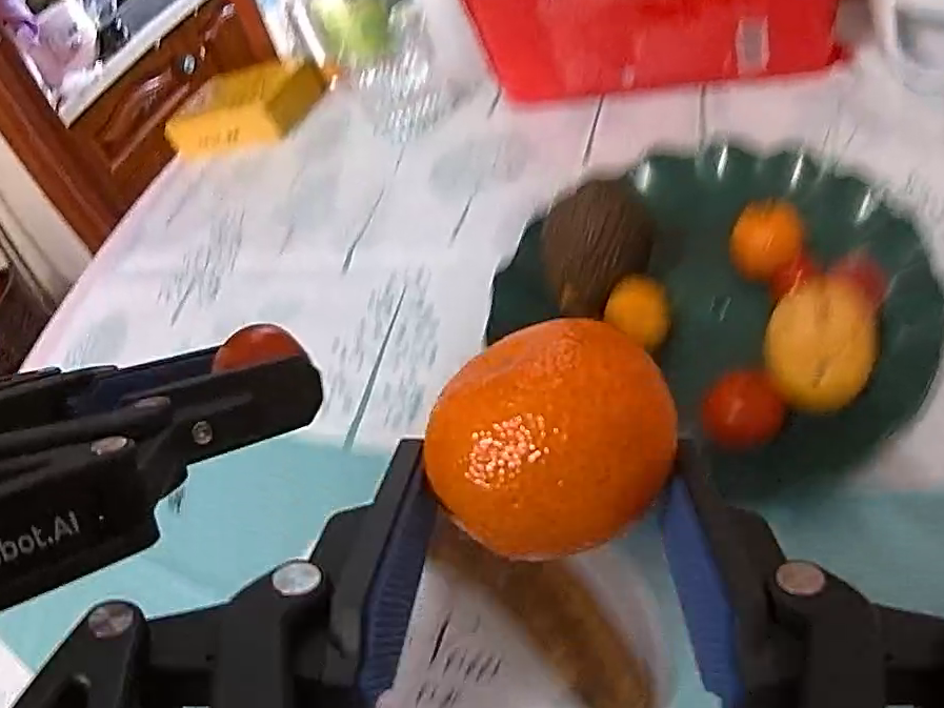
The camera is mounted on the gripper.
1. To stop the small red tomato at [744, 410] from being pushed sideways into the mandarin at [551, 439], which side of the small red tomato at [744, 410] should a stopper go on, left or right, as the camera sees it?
Left
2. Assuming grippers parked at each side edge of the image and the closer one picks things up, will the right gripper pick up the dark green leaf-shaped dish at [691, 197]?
Yes
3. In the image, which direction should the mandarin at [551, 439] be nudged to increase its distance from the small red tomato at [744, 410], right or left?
Left
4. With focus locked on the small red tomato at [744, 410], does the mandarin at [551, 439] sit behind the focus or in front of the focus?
In front of the focus
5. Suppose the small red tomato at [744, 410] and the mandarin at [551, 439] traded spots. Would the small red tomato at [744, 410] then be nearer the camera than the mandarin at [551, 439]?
Yes
